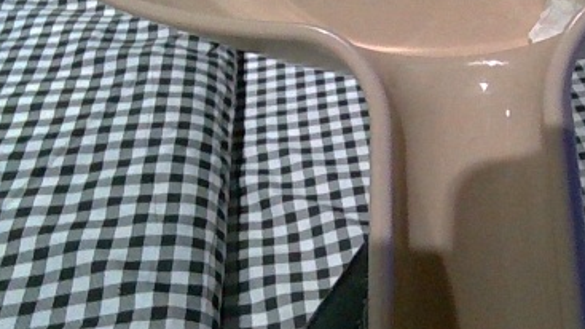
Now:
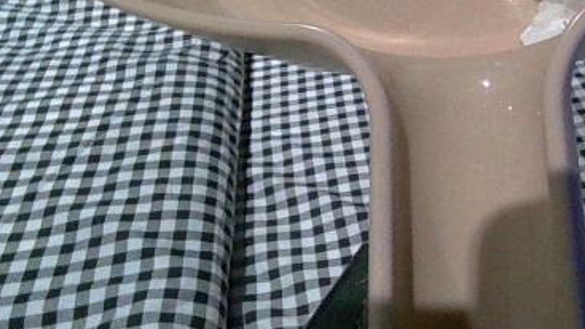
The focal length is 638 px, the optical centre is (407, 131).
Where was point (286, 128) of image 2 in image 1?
[283, 130]
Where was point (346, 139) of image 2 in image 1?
[350, 145]
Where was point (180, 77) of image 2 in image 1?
[166, 73]
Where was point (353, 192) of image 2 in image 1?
[357, 207]
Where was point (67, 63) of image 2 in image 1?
[39, 53]
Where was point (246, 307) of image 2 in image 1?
out of view
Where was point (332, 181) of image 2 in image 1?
[334, 194]
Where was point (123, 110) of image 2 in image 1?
[101, 112]
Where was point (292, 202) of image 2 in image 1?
[291, 218]
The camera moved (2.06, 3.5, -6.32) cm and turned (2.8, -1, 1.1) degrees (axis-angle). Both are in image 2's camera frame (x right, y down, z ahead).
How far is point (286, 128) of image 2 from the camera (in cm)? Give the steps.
Match in image 1: (283, 130)
Lens distortion: small
Corrected for the turn = (283, 130) rotated by (-2.8, 1, -1.1) degrees = (295, 163)
Disparity in y = 163 - 128 = 35 px
Pixels from centre = 163 - 131 = 32 px
Depth = (focal length * move down - pixels from centre * move ahead) / disparity = (638 * 3.5 - 32 * (-6.32)) / 35 = (2233 - (-202.24)) / 35 = 2435.24 / 35 = 69.6 cm
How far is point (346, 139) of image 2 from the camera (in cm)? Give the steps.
Match in image 1: (350, 145)
Lens distortion: small
Corrected for the turn = (350, 145) rotated by (-2.8, 1, -1.1) degrees = (362, 177)
Disparity in y = 177 - 139 = 38 px
Pixels from centre = 177 - 131 = 46 px
Depth = (focal length * move down - pixels from centre * move ahead) / disparity = (638 * 3.5 - 46 * (-6.32)) / 38 = (2233 - (-290.72)) / 38 = 2523.72 / 38 = 66.4 cm
